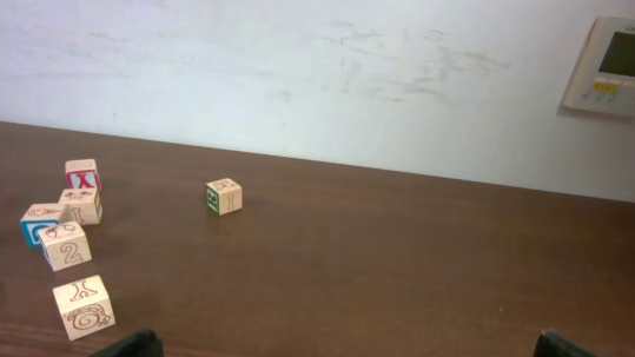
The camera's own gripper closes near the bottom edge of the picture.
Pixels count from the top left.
How far must the jaws travel forward to reach the level of the pale block located at (67, 252)? (in cm)
21.6 cm.

Is the pale block located at (67, 252) to the gripper's left or to its right?
Left.

The gripper must shift which way to line up with the lettered cube located at (83, 301), left or right?
Left.

